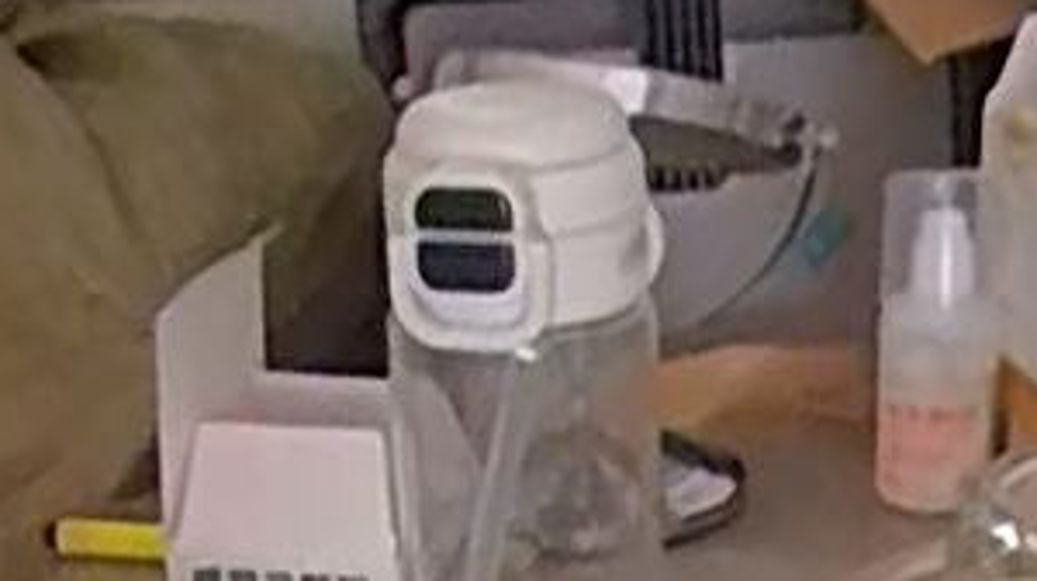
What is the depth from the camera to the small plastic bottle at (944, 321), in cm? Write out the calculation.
Edges: (944, 171), (933, 515)
Physical span across the line of sight ≈ 13.6 cm
Span in the image = sqrt((944 - 933)^2 + (515 - 171)^2) = 344 px
Focal length ≈ 2260 px
Depth = focal length * physical span / span in the image = 2260 * 13.6 / 344 = 89.3 cm
